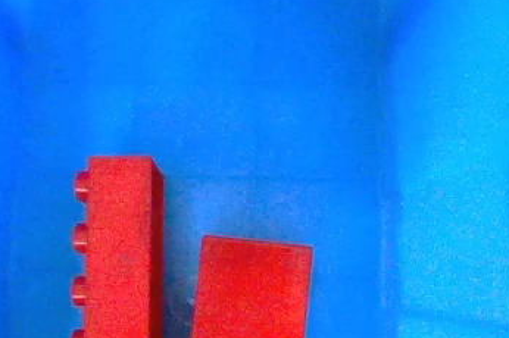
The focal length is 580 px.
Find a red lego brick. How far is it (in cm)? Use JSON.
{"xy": [252, 296], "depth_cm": 16.2}
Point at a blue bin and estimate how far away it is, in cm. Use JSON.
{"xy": [380, 71], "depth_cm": 19.5}
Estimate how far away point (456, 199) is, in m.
0.136
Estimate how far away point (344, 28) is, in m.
0.198
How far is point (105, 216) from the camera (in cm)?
17.0
